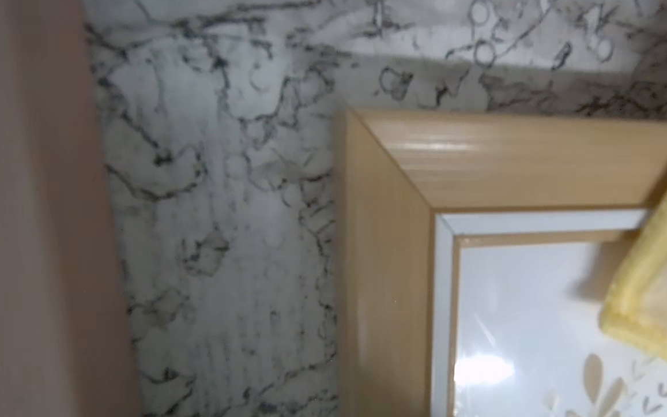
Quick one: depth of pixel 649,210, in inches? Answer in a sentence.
The estimated depth of pixel 649,210 from the camera is 3.1 inches.
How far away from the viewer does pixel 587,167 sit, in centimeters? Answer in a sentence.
In this image, the depth of pixel 587,167 is roughly 7.6 centimeters.
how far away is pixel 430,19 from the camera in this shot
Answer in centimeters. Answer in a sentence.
Measured from the camera, pixel 430,19 is 8.1 centimeters away.
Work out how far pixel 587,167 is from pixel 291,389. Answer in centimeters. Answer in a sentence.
The direct distance between pixel 587,167 and pixel 291,389 works out to 7.9 centimeters.
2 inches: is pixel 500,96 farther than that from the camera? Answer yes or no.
yes
